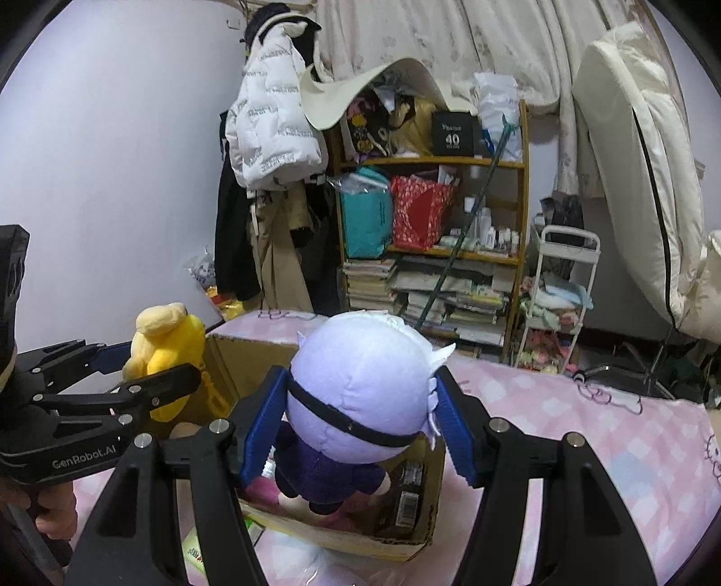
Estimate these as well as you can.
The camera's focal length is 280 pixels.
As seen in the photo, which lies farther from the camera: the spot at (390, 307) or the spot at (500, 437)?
The spot at (390, 307).

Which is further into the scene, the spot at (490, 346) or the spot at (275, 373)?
Looks like the spot at (490, 346).

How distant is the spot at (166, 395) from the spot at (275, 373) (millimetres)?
~72mm

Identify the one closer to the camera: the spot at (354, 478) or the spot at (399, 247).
The spot at (354, 478) is closest.

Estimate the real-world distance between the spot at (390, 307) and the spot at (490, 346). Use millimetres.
Somewhere around 428mm.

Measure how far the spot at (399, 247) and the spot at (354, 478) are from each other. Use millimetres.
Close to 926mm.

